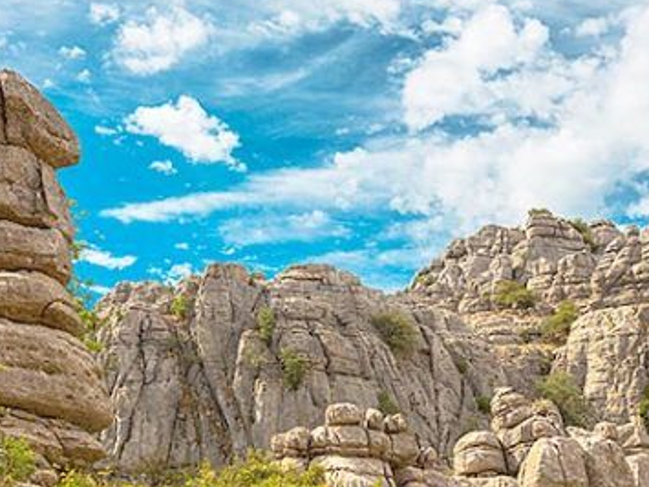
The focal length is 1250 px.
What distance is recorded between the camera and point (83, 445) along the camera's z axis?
2368cm

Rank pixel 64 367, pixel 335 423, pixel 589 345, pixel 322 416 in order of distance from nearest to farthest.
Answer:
pixel 64 367 → pixel 335 423 → pixel 322 416 → pixel 589 345

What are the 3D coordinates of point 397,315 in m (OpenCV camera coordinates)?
(3.94, 3.89, 66.89)

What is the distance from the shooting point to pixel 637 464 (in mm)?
35600

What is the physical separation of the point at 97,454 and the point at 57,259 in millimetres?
4218

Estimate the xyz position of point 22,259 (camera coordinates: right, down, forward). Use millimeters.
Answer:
(-6069, 317, 25283)

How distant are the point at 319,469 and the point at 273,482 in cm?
712

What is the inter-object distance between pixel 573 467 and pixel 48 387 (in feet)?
52.5

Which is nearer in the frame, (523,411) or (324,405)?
(523,411)

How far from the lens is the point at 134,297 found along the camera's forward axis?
228 ft

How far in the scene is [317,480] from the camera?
35287mm

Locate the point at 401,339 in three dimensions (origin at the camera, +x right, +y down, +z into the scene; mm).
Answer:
(4078, 5100, 65975)

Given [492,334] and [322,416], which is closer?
[322,416]

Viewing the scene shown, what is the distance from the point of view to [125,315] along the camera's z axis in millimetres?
60761

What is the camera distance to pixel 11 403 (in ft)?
75.8

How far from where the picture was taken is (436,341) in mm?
68404

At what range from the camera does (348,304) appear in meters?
66.8

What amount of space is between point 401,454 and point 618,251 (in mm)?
39940

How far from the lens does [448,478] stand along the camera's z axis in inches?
1492

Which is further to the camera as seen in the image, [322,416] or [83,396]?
[322,416]

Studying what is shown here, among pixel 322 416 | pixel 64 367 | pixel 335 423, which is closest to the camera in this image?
pixel 64 367

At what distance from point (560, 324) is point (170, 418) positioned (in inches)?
1128

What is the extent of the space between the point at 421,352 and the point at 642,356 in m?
12.0
